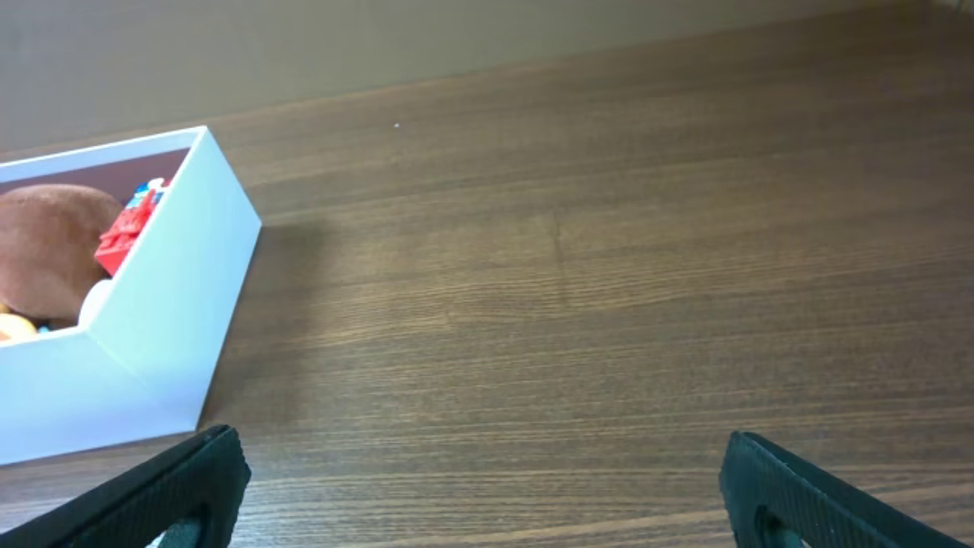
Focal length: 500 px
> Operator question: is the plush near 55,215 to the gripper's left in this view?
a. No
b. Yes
b
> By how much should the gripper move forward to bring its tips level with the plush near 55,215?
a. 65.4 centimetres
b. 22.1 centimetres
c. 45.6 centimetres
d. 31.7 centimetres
b
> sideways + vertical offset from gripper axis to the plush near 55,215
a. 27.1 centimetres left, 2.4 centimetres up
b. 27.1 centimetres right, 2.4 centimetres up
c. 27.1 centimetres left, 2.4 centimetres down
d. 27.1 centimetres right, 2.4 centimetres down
c
